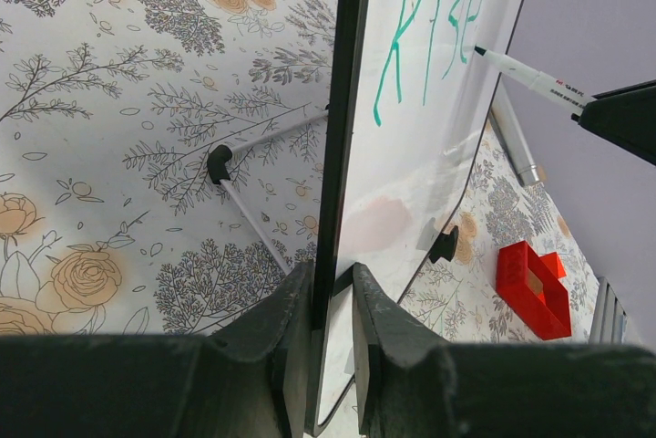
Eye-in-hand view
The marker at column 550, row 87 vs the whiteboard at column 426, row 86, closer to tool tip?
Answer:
the whiteboard
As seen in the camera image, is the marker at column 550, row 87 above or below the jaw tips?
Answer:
above
